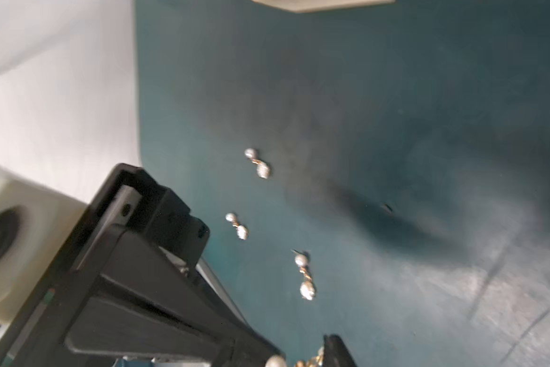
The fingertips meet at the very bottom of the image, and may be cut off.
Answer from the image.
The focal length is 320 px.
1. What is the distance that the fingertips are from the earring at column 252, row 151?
Around 7.8 inches
